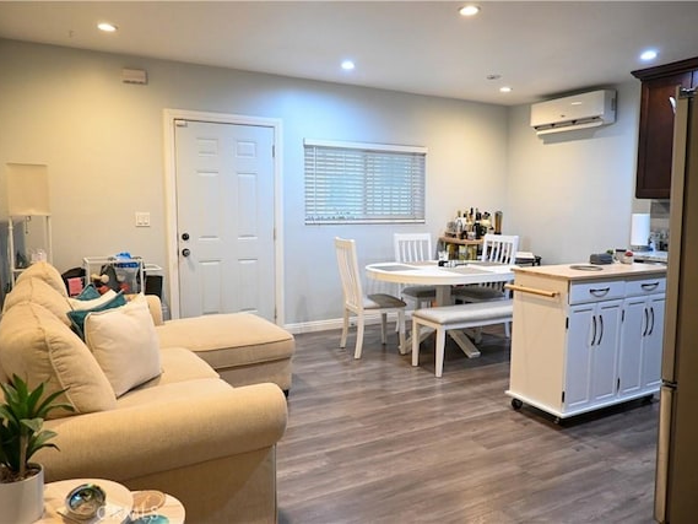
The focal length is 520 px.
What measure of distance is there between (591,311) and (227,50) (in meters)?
3.36

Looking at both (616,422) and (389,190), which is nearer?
(616,422)

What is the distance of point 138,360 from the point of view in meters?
2.28

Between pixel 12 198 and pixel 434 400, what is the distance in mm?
3174

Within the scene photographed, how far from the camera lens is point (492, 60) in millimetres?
4385

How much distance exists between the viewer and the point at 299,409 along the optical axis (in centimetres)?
337

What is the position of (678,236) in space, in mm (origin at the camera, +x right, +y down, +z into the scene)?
(1102, -86, 1702)

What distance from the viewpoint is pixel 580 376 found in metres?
3.00

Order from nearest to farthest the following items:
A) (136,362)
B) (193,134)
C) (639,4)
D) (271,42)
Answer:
(136,362)
(639,4)
(271,42)
(193,134)

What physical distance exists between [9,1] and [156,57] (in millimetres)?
1311

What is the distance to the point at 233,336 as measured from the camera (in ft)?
10.9

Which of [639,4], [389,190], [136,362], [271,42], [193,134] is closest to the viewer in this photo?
[136,362]

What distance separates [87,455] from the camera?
1.58 metres

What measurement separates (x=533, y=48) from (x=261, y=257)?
302 centimetres

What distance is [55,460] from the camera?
1.54 metres

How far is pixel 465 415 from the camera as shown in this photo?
10.7 feet

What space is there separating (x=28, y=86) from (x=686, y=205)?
178 inches

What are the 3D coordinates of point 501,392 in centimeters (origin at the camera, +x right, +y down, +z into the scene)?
(108, 93, 367)

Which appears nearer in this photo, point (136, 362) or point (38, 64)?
point (136, 362)

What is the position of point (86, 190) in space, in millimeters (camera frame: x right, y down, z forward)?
(-2175, -590, 4385)

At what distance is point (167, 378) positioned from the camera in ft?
8.24

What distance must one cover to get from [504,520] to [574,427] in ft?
3.77
